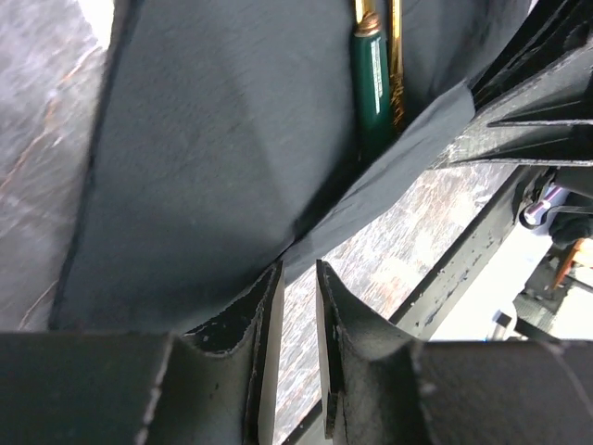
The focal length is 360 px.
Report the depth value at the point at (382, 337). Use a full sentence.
The image puts the point at (382, 337) at a depth of 7.6 cm.
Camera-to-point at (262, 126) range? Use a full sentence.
From where the picture was taken, the point at (262, 126) is about 11.2 cm away.
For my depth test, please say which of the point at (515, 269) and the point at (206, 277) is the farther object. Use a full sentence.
Of the point at (515, 269) and the point at (206, 277), the one with the larger depth is the point at (515, 269).
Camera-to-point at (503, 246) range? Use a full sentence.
The point at (503, 246) is at a depth of 47.0 cm.
